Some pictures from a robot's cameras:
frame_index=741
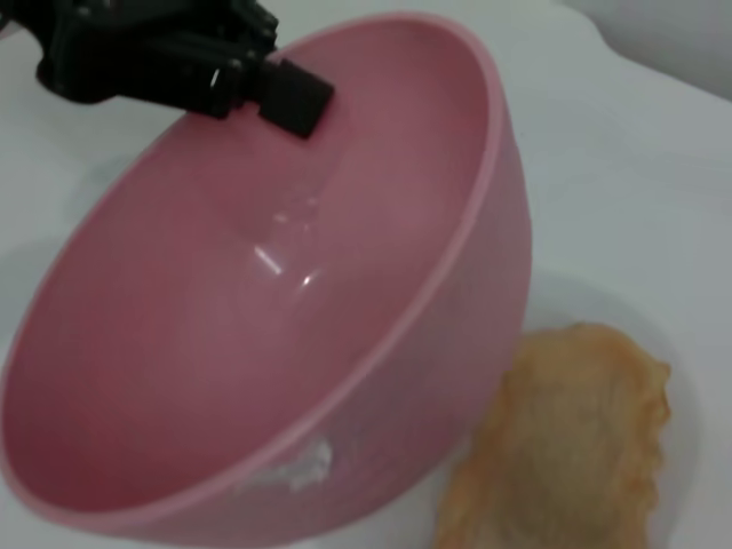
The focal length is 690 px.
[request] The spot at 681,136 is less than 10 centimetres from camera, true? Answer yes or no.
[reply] no
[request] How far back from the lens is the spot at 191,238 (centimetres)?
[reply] ~22.1 centimetres
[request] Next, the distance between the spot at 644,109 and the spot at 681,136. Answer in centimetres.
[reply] ~2.8 centimetres
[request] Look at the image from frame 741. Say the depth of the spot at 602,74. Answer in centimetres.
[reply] ~38.9 centimetres
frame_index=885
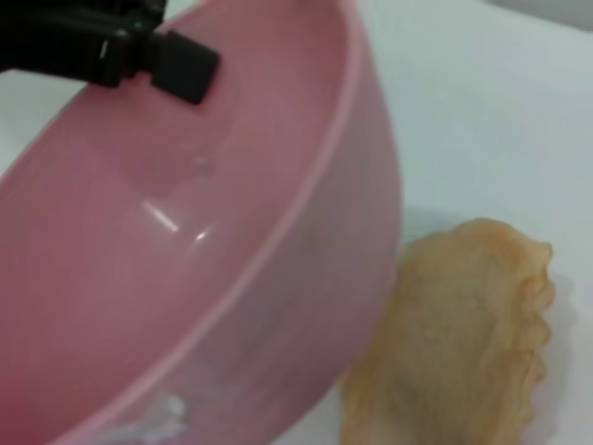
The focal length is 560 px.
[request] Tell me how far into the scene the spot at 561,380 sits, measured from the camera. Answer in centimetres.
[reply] ~21.2 centimetres
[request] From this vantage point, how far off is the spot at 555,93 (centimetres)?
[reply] ~30.4 centimetres
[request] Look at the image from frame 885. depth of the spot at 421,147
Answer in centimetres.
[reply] ~30.2 centimetres
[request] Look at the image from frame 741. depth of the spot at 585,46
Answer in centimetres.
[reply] ~41.0 centimetres
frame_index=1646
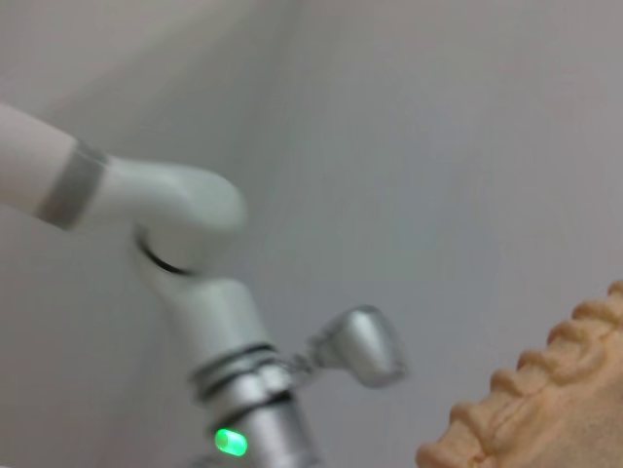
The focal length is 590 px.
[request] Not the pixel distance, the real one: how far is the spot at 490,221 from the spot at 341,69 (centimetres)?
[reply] ~30.2 centimetres
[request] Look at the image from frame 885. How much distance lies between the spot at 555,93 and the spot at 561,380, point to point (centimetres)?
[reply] ~16.3 centimetres
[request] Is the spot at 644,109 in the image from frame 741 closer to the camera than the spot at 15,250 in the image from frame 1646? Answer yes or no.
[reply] yes
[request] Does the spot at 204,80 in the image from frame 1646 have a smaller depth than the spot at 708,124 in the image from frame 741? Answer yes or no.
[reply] no
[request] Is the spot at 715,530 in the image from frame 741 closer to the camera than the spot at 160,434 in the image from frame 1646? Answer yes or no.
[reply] yes
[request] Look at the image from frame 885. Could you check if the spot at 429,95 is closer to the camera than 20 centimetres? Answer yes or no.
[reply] no
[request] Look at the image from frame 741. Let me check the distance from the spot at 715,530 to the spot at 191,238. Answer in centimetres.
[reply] ~19.5 centimetres
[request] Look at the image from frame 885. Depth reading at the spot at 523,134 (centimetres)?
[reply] ~29.1 centimetres
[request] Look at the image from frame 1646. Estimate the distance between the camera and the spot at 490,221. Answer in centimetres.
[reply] ~68.9 centimetres
